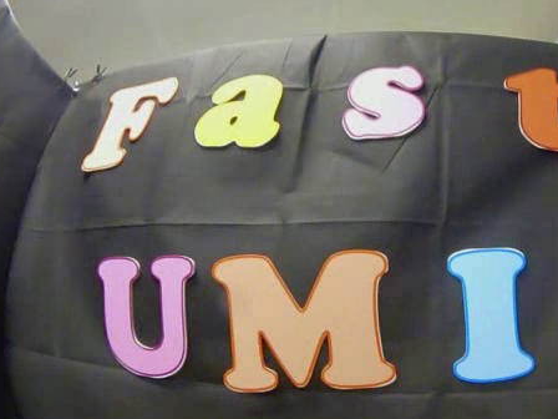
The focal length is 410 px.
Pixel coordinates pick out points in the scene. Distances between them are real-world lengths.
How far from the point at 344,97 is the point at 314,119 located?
9.4cm

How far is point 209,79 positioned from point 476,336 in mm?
1024

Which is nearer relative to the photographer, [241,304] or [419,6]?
[241,304]

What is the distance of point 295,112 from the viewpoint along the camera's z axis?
98.7 cm

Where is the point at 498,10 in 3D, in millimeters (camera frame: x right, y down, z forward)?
(1213, -1623, 2245)

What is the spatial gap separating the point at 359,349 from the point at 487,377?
254 mm

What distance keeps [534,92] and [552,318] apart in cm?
64.8

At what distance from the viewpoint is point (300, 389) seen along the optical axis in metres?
0.721

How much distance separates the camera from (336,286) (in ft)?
2.526

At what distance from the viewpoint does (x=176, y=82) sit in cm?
117.2

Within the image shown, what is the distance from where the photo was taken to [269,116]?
1.010 metres

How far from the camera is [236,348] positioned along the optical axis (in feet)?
2.567

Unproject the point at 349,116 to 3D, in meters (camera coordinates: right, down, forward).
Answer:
(0.146, -0.246, 0.943)

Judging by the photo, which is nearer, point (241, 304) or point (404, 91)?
point (241, 304)

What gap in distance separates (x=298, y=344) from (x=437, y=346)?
26.9cm

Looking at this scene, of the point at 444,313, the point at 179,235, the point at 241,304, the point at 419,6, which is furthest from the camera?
the point at 419,6

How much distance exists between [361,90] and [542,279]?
658mm

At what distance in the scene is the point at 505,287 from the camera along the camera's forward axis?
687 millimetres

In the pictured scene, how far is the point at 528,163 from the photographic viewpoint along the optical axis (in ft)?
2.588

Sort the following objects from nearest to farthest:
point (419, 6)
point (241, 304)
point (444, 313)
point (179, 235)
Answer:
point (444, 313) → point (241, 304) → point (179, 235) → point (419, 6)

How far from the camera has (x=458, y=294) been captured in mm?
709

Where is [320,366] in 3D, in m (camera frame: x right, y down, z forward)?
(0.066, 0.327, 0.726)

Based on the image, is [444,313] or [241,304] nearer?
[444,313]
